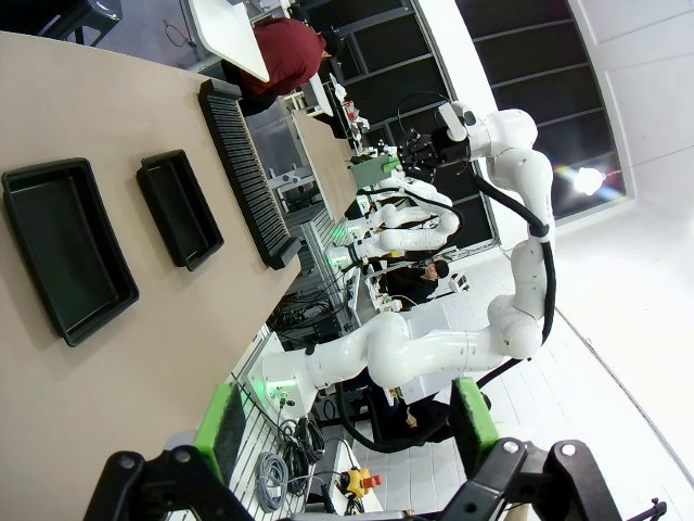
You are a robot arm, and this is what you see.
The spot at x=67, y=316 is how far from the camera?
Approximately 34.4 cm.
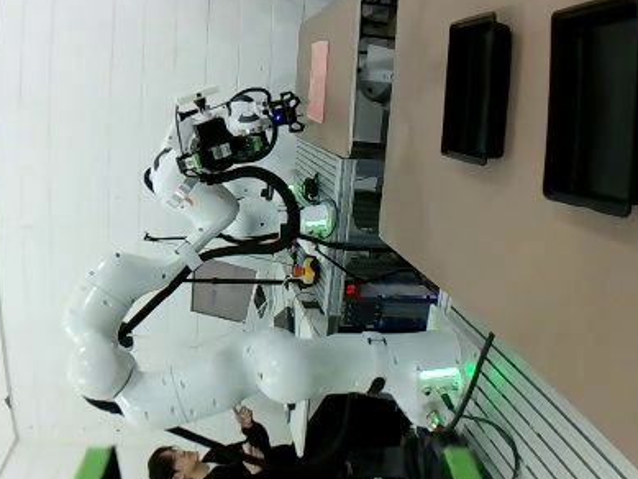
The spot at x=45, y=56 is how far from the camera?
Approximately 307.9 cm.
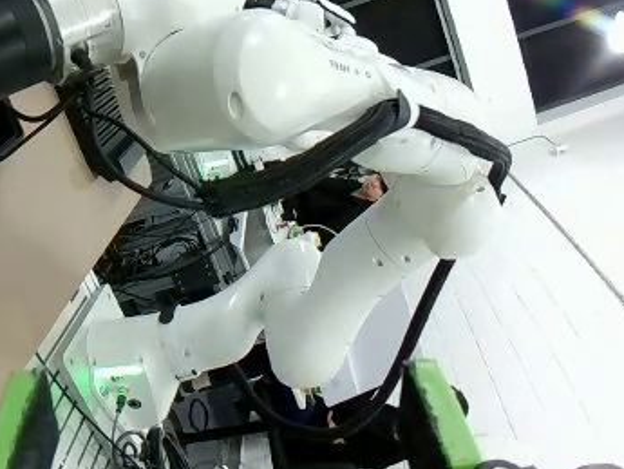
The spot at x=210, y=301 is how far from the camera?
Approximately 101.1 cm.
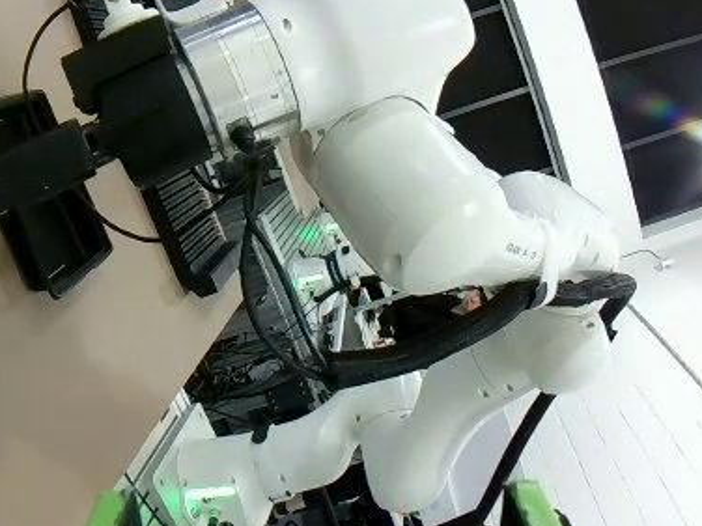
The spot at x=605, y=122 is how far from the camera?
Approximately 507.7 cm.
